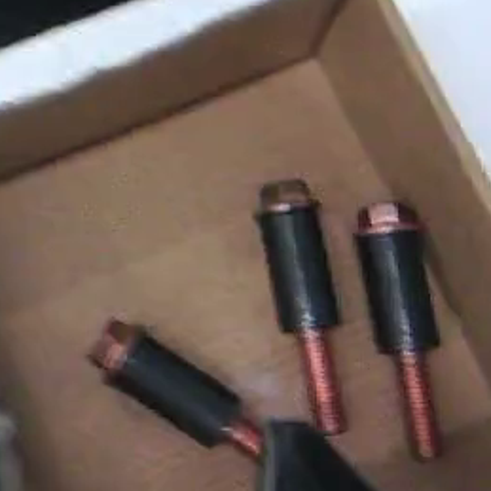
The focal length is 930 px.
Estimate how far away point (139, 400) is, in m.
0.294
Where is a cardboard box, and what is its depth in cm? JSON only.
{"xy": [82, 205], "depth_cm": 31.4}
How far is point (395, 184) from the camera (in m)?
0.310
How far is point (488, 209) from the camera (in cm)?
27.0
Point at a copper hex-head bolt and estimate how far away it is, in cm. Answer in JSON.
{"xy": [402, 321], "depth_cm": 29.7}
